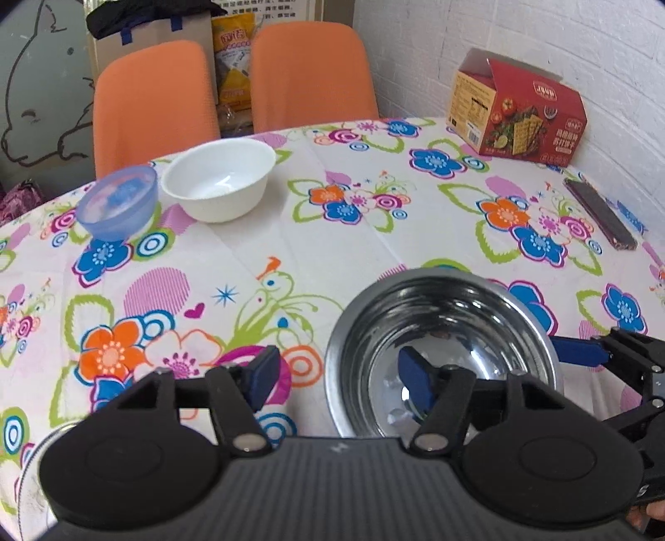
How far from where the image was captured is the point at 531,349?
0.169 metres

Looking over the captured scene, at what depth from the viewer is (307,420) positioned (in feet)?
0.567

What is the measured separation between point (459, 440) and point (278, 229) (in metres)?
0.249

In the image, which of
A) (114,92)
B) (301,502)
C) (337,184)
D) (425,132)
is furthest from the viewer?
(114,92)

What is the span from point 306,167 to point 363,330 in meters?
0.246

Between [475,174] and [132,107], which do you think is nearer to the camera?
[475,174]

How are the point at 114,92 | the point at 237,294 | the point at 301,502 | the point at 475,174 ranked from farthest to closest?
1. the point at 114,92
2. the point at 475,174
3. the point at 237,294
4. the point at 301,502

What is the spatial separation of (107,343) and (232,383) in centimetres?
18.4

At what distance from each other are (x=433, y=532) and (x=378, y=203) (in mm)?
304

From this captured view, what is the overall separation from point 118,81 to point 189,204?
2.243ft

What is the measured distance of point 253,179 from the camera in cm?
31.2

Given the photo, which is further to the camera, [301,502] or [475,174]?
[475,174]

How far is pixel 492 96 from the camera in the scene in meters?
0.347

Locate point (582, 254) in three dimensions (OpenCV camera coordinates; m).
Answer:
(0.292, -0.027, 0.293)

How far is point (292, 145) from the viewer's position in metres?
0.390

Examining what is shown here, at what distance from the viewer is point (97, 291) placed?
21.7cm

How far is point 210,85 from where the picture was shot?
0.625 metres

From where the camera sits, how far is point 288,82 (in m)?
0.722

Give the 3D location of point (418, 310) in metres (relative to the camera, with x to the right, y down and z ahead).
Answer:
(0.049, 0.022, 0.198)

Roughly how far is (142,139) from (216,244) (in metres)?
0.641

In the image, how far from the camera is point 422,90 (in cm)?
80.8

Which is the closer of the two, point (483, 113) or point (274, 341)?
point (274, 341)

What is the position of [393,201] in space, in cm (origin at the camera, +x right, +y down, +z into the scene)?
(5.3, -8.0, 31.9)
